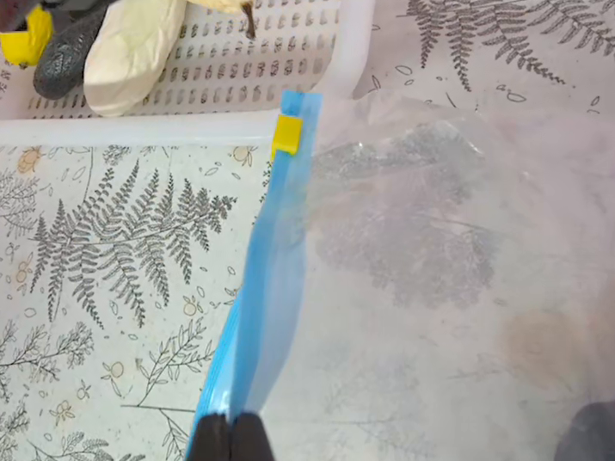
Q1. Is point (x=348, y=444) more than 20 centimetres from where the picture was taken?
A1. yep

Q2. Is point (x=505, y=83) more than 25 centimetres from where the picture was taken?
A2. yep

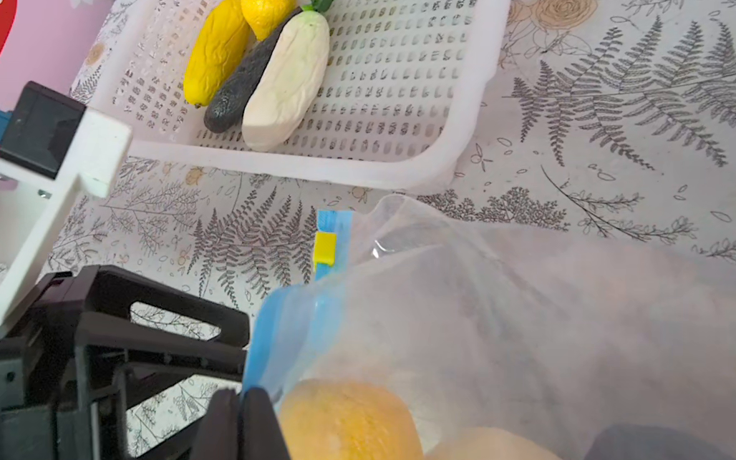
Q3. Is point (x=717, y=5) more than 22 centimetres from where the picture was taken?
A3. yep

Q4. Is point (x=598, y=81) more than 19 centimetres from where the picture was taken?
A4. yep

